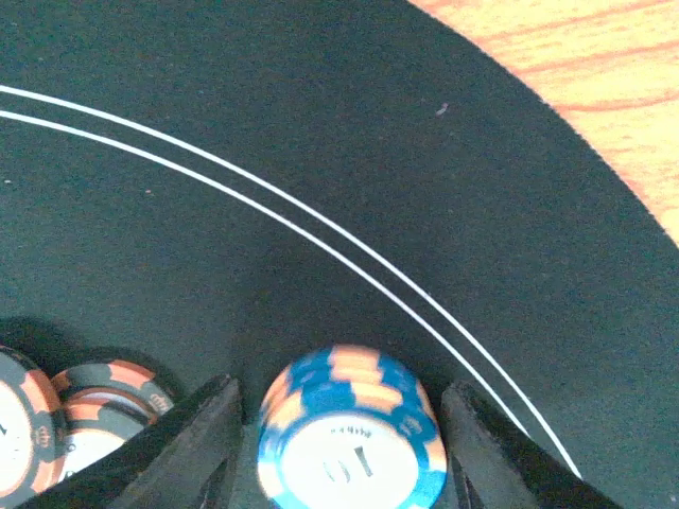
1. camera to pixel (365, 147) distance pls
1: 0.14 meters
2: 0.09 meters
2
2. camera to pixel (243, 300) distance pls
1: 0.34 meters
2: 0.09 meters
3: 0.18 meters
2
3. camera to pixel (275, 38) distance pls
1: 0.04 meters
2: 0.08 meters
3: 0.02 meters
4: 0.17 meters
2
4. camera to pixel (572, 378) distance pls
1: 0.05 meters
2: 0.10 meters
2
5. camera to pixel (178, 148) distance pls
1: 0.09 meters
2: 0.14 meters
1
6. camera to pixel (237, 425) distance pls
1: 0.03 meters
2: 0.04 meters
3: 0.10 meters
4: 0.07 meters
3
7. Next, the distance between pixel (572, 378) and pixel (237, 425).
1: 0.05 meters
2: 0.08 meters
2
